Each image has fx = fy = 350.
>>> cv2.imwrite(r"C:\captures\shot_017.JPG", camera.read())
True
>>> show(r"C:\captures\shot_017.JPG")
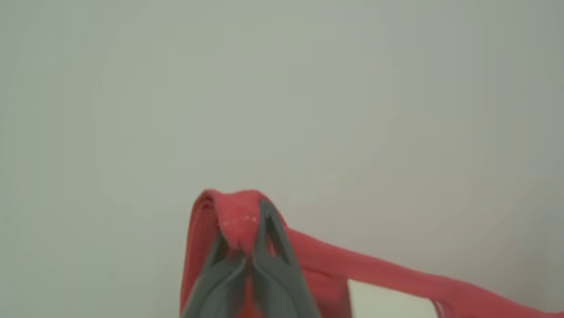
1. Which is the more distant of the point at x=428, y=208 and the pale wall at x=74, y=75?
point at x=428, y=208
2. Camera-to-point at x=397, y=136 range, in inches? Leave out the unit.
12.4
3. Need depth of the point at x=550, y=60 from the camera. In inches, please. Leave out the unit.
15.9
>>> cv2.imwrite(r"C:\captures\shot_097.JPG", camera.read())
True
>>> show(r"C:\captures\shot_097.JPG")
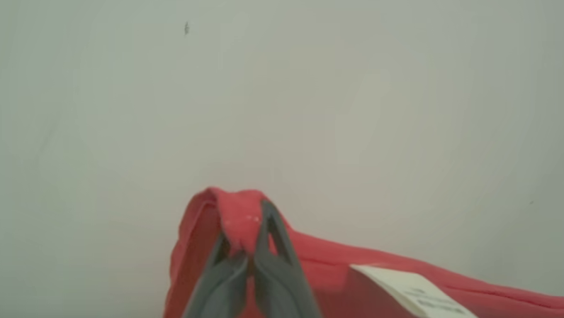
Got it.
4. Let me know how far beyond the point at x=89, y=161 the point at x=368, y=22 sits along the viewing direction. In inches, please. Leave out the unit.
2.7
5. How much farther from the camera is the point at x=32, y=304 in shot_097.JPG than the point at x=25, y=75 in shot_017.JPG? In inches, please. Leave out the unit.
3.4
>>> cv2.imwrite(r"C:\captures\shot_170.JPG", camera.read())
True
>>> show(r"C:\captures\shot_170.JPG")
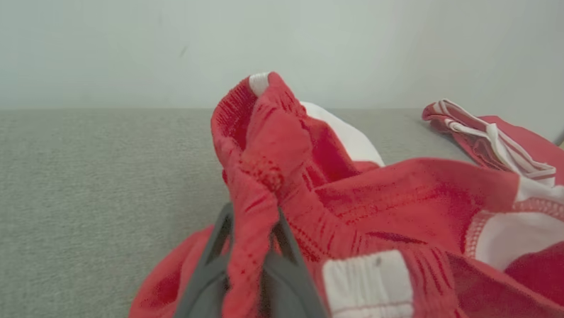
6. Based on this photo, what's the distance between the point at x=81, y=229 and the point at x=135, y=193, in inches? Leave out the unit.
1.7
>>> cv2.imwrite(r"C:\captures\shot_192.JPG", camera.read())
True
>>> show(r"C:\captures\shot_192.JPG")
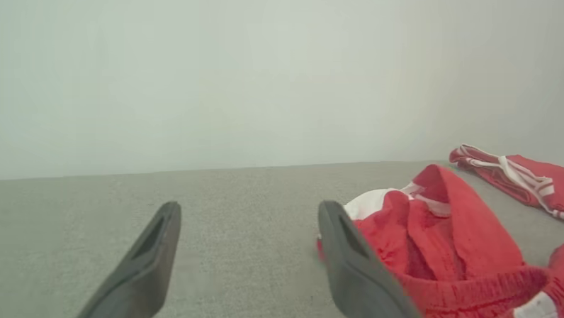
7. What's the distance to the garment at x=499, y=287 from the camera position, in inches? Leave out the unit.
8.1
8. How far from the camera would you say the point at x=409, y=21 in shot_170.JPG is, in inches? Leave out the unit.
23.8
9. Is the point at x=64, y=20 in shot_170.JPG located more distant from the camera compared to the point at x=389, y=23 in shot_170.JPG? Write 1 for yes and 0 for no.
0
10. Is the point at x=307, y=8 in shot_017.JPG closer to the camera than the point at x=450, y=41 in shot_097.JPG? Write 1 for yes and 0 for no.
1
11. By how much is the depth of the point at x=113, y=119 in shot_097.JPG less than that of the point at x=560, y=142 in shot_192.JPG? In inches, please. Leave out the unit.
26.3
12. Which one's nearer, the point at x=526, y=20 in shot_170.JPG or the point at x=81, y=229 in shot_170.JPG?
point at x=81, y=229 in shot_170.JPG
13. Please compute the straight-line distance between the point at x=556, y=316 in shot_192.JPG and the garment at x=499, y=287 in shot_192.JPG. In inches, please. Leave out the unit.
1.2
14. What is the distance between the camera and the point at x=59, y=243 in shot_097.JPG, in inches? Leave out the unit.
11.2
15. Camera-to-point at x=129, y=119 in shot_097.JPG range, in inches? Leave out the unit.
11.1
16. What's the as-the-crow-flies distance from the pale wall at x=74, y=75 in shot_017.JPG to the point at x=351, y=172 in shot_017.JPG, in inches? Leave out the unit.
8.5
